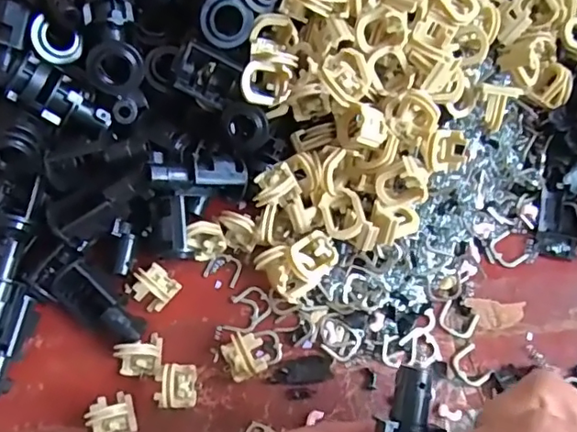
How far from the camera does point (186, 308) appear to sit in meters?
0.309

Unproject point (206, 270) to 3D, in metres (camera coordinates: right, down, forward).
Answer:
(-0.046, 0.030, 0.315)

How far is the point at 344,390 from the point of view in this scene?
295mm

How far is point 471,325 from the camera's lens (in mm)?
304

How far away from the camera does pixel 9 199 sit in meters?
0.300

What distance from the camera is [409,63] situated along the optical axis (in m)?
0.293

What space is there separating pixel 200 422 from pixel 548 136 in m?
0.252

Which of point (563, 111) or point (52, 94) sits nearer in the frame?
point (52, 94)

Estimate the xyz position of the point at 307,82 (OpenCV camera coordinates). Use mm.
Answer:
(10, -69, 291)

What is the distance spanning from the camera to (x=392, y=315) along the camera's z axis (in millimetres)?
298

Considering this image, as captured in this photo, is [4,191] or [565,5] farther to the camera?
[565,5]

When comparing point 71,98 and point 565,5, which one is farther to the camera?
point 565,5

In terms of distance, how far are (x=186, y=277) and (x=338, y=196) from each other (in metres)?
0.096

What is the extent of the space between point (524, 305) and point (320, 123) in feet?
0.491

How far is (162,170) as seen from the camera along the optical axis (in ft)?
0.906

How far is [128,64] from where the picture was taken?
0.913 feet

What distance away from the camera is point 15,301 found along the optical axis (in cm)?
28.1

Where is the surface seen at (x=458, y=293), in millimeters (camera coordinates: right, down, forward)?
(92, 42, 307)

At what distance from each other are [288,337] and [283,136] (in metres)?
0.112

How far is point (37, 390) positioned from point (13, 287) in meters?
0.058

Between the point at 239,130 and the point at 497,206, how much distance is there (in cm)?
15.1
